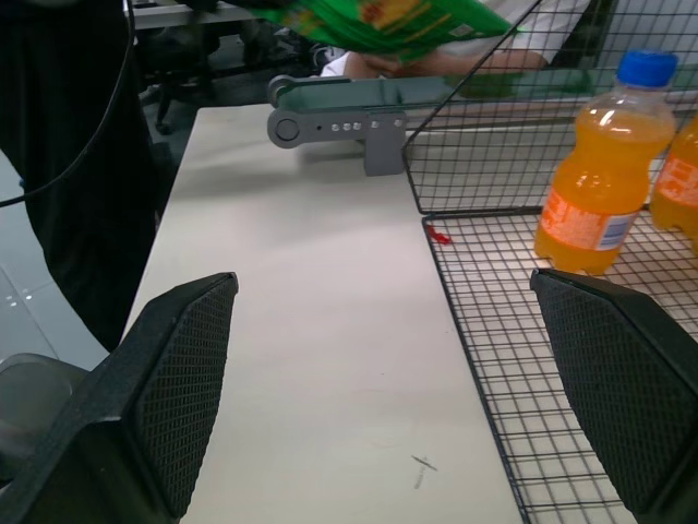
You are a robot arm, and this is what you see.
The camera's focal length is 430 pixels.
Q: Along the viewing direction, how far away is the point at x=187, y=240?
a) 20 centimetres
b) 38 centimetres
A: b
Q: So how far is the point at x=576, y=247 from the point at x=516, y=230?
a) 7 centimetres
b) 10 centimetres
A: a
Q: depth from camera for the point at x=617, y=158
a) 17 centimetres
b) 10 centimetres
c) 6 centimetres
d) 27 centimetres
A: d
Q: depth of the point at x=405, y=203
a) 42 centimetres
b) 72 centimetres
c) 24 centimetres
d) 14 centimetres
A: a
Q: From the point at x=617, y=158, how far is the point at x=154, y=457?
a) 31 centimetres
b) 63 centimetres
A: a
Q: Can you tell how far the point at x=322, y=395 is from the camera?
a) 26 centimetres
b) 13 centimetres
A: a
